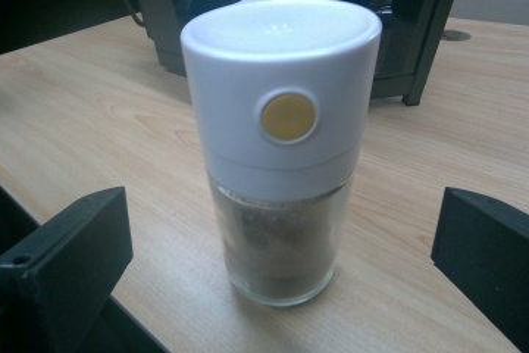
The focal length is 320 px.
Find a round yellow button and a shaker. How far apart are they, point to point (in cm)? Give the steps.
Round yellow button: pixel (290, 116), depth ≈ 8.3 cm
Shaker: pixel (282, 147), depth ≈ 9.0 cm
Difference across the image ≈ 0.8 cm
Depth difference = 9.0 - 8.3 = 0.7 cm
Distance = √(difference across the image² + depth difference²) = √(0.8² + 0.7²) = 1.1 cm
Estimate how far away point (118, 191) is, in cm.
8.5
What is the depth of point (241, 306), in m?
0.160
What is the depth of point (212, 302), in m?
0.163
